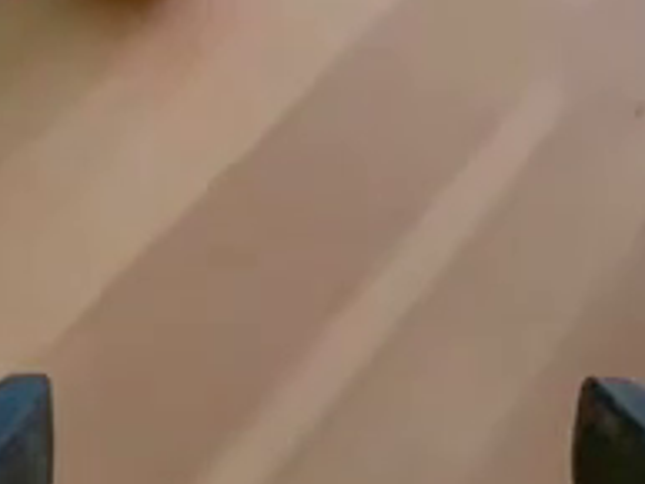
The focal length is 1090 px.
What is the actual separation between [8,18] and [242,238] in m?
0.102

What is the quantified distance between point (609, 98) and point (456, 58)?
1.68 inches

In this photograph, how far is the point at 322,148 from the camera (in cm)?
28.3

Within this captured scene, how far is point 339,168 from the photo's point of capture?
280mm

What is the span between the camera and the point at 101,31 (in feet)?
0.992

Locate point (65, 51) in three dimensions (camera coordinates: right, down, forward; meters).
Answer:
(-0.073, -0.053, 0.297)

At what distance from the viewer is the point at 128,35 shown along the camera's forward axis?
0.303 m

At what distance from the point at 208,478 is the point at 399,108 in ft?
0.385

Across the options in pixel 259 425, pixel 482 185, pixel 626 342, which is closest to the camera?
pixel 259 425

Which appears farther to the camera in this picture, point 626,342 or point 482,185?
point 482,185

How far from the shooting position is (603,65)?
309 millimetres

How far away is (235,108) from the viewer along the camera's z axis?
0.951 ft

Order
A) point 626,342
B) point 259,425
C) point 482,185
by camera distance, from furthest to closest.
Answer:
point 482,185
point 626,342
point 259,425

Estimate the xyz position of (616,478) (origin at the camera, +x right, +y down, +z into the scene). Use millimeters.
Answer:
(25, 21, 97)

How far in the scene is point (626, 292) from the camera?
0.265 metres

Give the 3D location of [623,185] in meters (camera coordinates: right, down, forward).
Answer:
(0.075, -0.014, 0.284)

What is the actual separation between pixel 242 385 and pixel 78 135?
85mm

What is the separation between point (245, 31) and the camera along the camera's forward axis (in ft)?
1.005

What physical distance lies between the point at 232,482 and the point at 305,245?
64mm

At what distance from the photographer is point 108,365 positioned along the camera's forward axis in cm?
24.2

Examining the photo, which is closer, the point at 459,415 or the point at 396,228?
the point at 459,415

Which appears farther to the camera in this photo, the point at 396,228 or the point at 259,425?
the point at 396,228

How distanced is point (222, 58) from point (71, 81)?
0.042 meters
